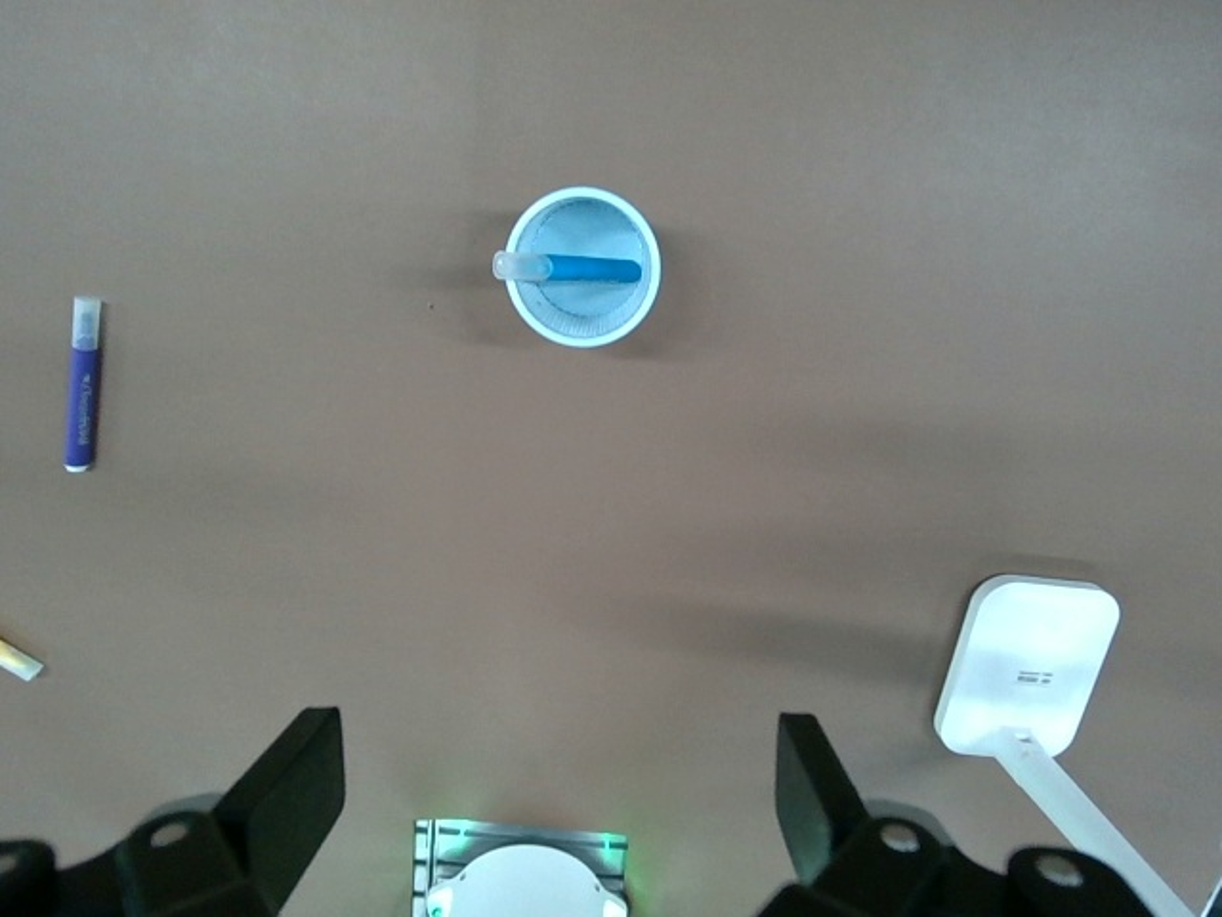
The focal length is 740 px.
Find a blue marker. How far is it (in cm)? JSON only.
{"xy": [86, 310], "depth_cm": 51.7}
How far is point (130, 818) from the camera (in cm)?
66.2
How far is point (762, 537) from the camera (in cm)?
58.6
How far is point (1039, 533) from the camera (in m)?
0.59
